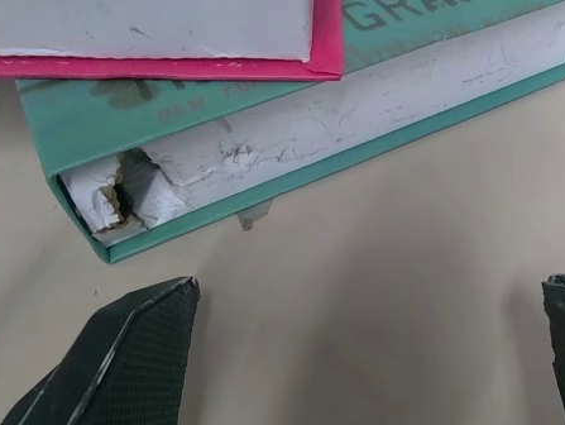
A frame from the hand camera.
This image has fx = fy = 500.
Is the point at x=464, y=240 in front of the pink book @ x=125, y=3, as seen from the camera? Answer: no
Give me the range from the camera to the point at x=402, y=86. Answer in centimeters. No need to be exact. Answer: approximately 14 centimeters
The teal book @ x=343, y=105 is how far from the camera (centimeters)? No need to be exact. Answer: approximately 13 centimeters
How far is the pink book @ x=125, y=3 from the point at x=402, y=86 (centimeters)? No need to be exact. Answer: approximately 7 centimeters
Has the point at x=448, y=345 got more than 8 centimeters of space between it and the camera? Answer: yes
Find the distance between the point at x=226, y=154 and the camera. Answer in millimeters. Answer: approximately 123 millimeters
